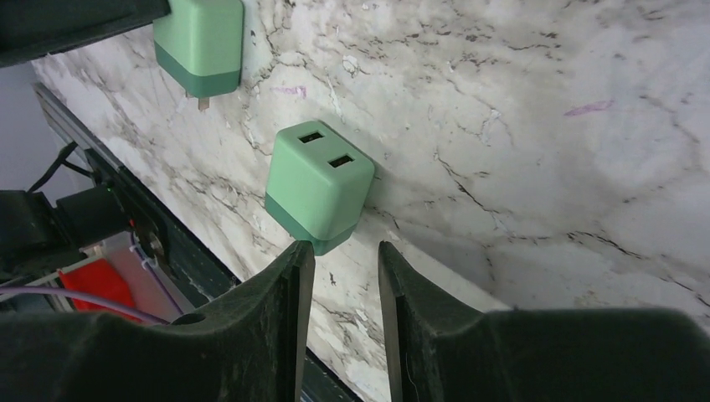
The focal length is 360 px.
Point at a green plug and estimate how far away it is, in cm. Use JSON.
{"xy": [321, 172], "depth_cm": 13.8}
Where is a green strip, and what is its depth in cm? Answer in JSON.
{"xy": [210, 85], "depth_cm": 18.0}
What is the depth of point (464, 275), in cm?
14.5
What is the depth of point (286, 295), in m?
0.096
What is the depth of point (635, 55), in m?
0.084
